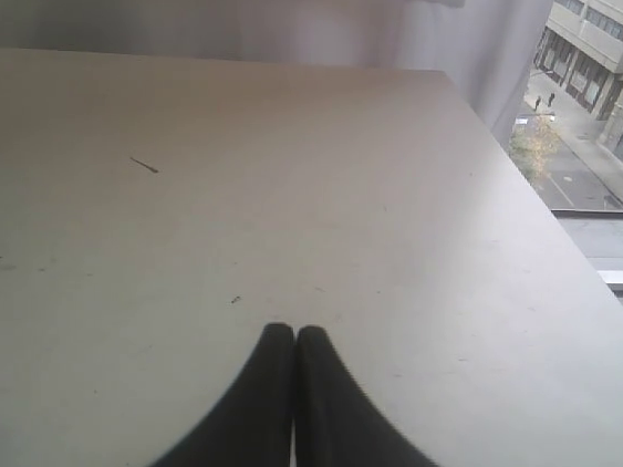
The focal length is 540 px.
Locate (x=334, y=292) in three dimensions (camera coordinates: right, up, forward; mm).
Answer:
(15, -38, 357)

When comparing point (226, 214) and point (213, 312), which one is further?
point (226, 214)

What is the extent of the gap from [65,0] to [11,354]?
535 millimetres

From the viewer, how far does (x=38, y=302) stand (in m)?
0.33

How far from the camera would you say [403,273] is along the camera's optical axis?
0.38 metres

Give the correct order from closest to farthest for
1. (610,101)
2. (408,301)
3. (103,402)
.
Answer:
1. (103,402)
2. (408,301)
3. (610,101)

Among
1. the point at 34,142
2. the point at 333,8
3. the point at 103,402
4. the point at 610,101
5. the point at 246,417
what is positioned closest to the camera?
the point at 246,417

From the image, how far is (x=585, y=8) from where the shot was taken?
2.15 metres

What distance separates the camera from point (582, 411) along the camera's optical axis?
0.30 metres

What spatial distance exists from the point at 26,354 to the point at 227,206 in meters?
0.18

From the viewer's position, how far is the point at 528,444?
279mm

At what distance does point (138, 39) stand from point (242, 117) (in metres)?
0.25

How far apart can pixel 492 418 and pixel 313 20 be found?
1.866ft

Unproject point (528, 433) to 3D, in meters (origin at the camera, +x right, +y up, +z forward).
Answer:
(0.109, -0.100, 0.284)

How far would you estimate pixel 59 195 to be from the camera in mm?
426

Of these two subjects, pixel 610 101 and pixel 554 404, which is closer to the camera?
pixel 554 404

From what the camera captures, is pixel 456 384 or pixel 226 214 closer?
pixel 456 384

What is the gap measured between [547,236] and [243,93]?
1.165 feet

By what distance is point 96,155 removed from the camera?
478 mm

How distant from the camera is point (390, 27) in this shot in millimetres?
719

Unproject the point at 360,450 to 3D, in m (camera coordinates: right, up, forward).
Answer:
(0.006, -0.028, 0.073)

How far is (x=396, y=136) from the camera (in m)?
0.55

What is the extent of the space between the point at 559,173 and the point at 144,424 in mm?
2189
